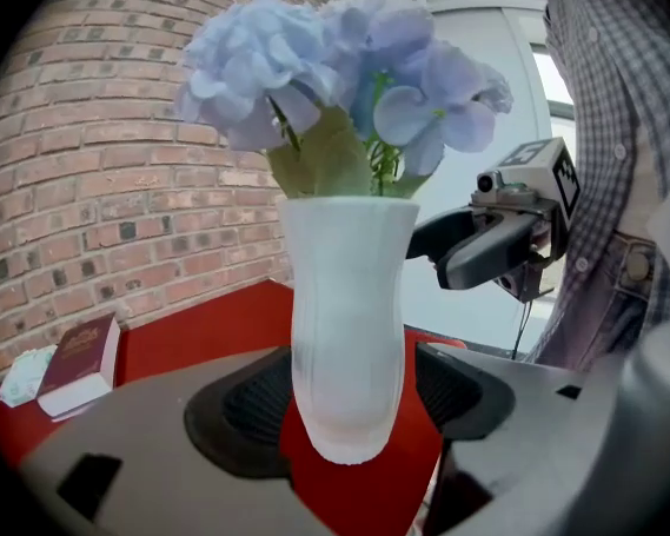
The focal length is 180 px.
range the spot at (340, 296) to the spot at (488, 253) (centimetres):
9.2
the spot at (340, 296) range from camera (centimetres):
6.8
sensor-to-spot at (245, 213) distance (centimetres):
51.9
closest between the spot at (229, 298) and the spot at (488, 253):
spot at (488, 253)
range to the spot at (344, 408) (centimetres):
7.6
